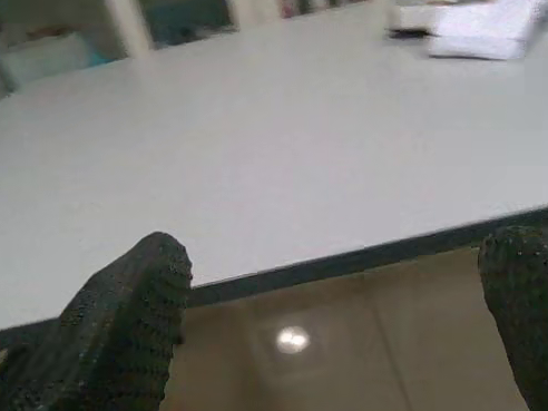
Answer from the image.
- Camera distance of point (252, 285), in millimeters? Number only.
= 265
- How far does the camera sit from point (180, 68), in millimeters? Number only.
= 717
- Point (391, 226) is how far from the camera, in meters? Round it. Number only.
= 0.27
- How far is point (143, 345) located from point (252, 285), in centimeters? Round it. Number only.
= 19
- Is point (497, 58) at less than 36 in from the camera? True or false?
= True.
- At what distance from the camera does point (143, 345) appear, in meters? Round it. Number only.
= 0.07
